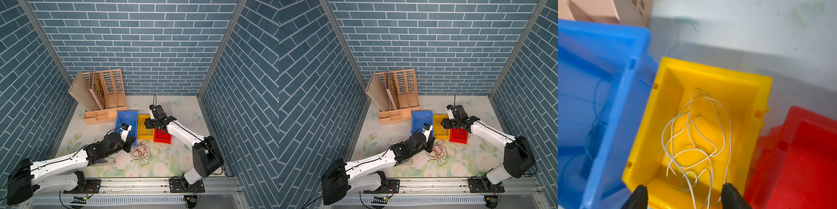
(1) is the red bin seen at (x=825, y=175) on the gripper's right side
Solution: Yes.
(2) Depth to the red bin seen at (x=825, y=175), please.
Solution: 0.168 m, roughly.
